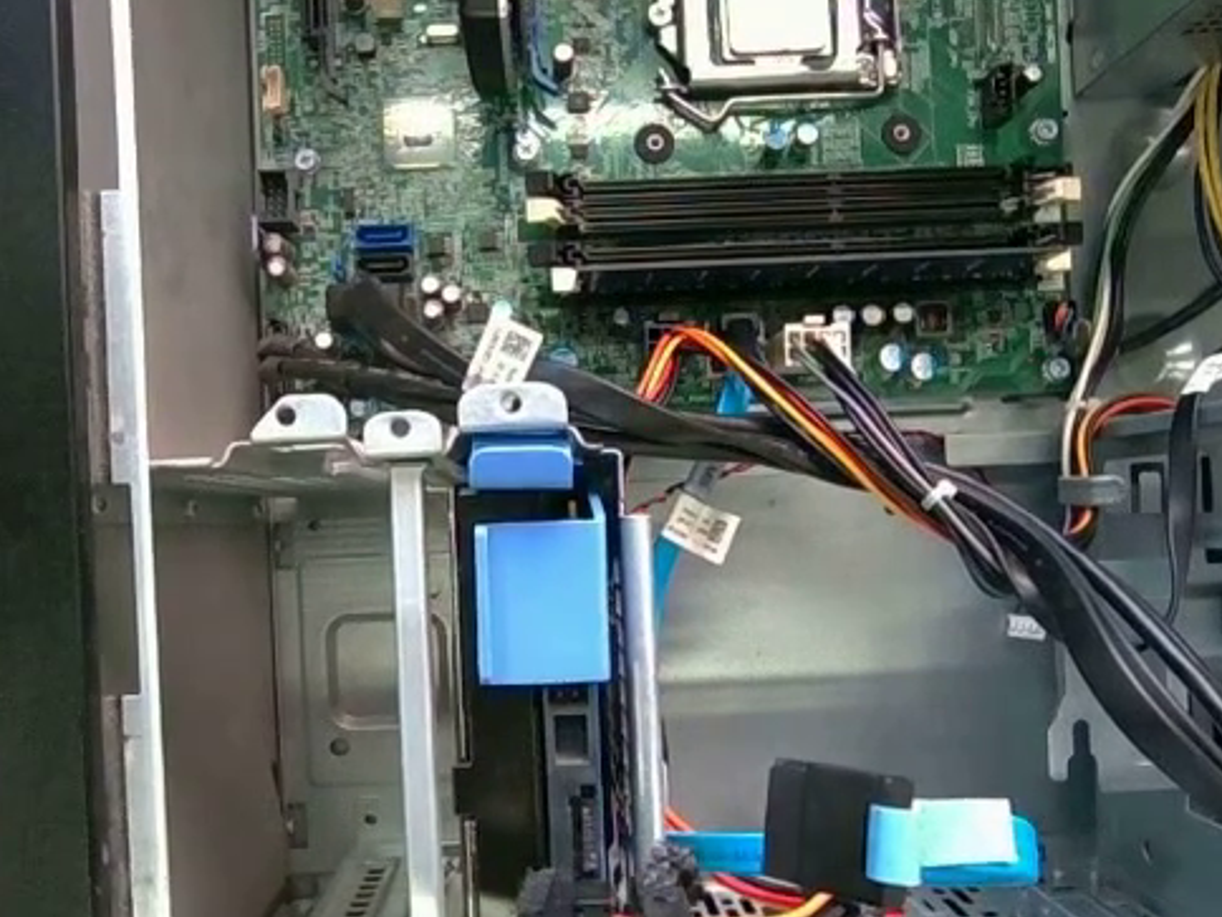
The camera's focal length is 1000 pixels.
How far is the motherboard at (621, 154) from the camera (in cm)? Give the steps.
True size ≈ 24.4 cm
Opposite edges: (258, 154), (1064, 154)
Size in the image = 1064 - 258 = 806 px
Distance from the camera = focal length × true size / size in the image = 1000 × 24.4 / 806 = 30.3 cm
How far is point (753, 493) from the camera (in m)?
0.318
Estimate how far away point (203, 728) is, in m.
0.234
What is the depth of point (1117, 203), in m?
0.298
